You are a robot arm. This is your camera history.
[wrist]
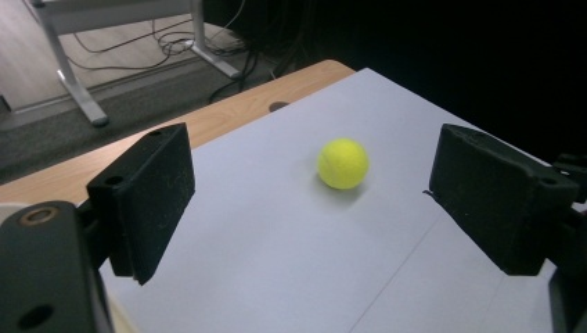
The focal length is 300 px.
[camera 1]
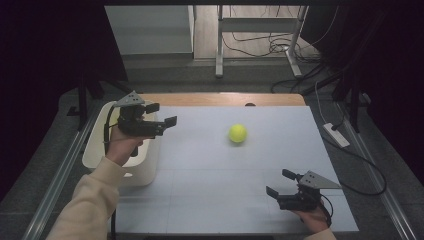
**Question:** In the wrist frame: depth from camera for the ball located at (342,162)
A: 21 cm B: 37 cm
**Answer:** B

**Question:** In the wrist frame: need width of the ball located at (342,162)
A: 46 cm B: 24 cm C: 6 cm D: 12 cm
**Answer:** C

